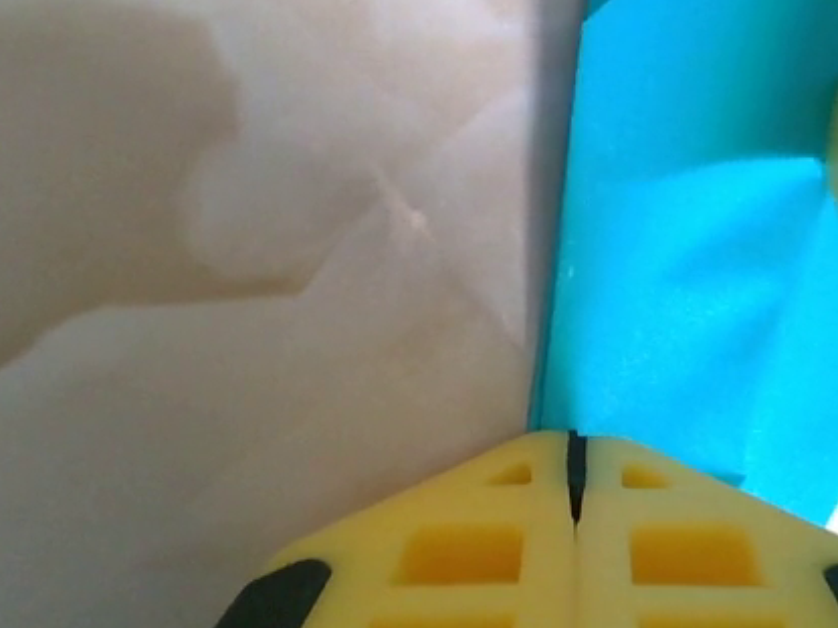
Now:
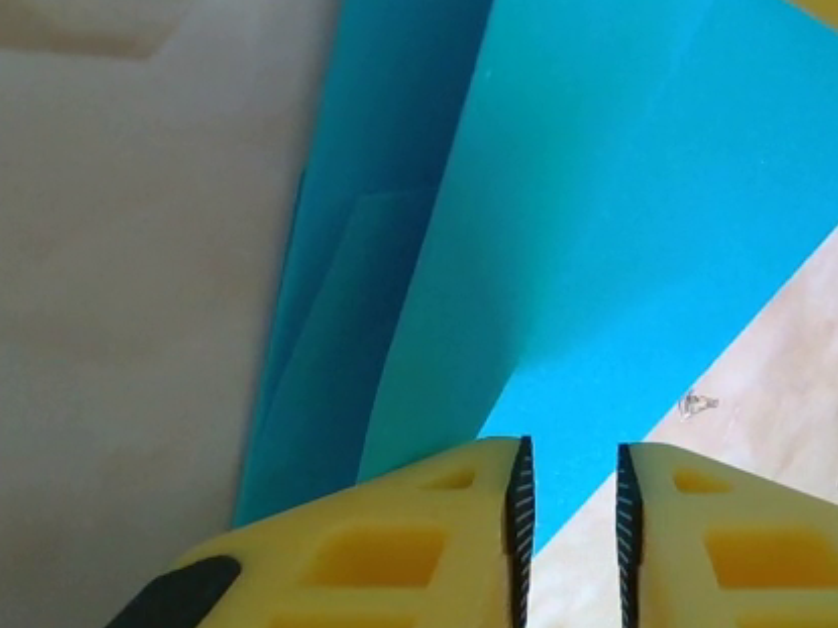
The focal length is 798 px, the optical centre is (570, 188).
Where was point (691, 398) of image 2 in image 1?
hidden
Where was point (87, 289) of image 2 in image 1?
[242, 512]
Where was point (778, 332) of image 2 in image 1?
out of view
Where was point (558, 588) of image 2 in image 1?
out of view
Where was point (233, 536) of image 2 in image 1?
on the gripper
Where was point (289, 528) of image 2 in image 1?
on the gripper
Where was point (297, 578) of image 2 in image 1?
on the gripper
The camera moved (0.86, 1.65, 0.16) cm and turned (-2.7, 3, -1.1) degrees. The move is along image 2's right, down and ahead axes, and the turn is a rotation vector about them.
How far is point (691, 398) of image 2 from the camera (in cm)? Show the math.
In image 1: hidden, so can't triangulate
Estimated depth ≈ 13.8 cm
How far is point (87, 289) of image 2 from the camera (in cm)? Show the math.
In image 1: (242, 512)
Lens distortion: small
Without the rotation = (242, 512) rotated by (2.7, -3, 1.1) degrees = (193, 469)
Parallax in y = 469 - 289 = 180 px
Pixels from centre = 469 - 188 = 281 px
Depth = (focal length · move down - pixels from centre · move ahead) / parallax = (798 · 1.65 - 281 · 0.16) / 180 = (1316.7 - 44.96) / 180 = 1271.74 / 180 = 7.1 cm
